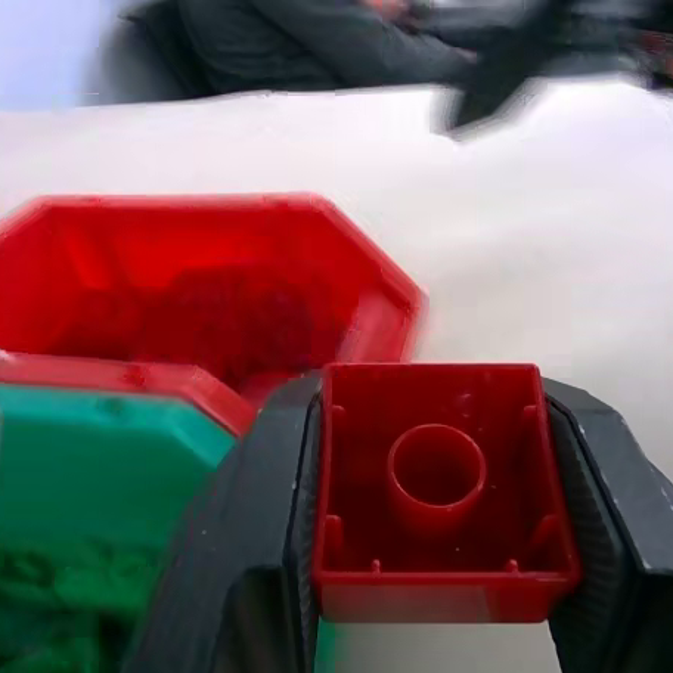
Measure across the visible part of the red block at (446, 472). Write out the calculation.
Physical span ≈ 3.5 cm
Endpoints: (446, 365), (446, 620)
Span in pixels = 620 - 365 = 255 px
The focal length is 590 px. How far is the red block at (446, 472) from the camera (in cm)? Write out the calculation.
Distance from the camera = focal length · physical span / span in pixels = 590 · 3.5 / 255 = 8.1 cm
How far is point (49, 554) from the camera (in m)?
0.18
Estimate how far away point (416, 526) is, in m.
0.08
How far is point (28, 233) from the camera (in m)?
0.26
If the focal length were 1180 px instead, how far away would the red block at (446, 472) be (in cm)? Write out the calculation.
Distance from the camera = focal length · physical span / span in pixels = 1180 · 3.5 / 255 = 16.2 cm
